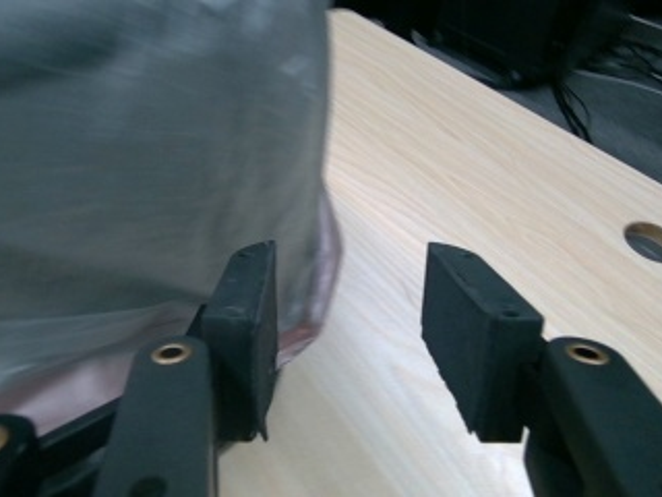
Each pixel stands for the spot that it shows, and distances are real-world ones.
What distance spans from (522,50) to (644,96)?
1.849ft

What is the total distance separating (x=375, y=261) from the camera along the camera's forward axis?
1.267 feet

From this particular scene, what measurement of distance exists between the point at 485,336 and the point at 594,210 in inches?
17.18

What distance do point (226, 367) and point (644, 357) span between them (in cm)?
37.3

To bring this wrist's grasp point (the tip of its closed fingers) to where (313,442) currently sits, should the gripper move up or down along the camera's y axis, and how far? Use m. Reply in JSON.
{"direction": "down", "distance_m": 0.118}

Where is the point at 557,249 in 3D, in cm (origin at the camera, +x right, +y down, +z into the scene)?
(20.0, 0.1, 40.7)

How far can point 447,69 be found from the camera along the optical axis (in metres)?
0.604

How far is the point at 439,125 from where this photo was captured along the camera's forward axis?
0.521 metres

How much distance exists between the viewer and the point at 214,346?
0.071 meters

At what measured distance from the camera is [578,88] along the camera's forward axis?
182.7 cm

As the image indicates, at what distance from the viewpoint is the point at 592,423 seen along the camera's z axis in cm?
5.6

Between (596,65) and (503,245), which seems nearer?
(503,245)

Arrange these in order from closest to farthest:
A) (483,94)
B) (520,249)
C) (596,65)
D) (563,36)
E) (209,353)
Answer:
(209,353) < (520,249) < (483,94) < (563,36) < (596,65)

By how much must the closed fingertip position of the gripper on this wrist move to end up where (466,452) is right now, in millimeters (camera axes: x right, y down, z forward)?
(82, 124, 177)

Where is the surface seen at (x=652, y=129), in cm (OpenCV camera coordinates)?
(115.8, -43.0, 166.2)

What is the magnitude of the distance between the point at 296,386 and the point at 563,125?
167.6cm

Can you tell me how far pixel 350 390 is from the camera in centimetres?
31.2

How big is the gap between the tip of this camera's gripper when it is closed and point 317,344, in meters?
0.230

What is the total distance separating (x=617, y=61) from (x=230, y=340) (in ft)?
7.885

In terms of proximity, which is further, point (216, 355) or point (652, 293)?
point (652, 293)

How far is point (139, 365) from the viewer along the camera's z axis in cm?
6.4

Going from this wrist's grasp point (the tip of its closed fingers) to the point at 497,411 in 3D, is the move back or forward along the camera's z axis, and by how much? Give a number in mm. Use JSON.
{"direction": "back", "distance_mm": 35}

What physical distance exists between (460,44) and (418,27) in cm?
17.6

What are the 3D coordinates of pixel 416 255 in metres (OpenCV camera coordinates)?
(0.074, 0.006, 0.393)

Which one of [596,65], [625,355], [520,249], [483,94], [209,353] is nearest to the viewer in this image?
[209,353]

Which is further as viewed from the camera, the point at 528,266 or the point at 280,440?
the point at 528,266

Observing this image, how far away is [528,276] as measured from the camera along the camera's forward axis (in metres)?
0.385
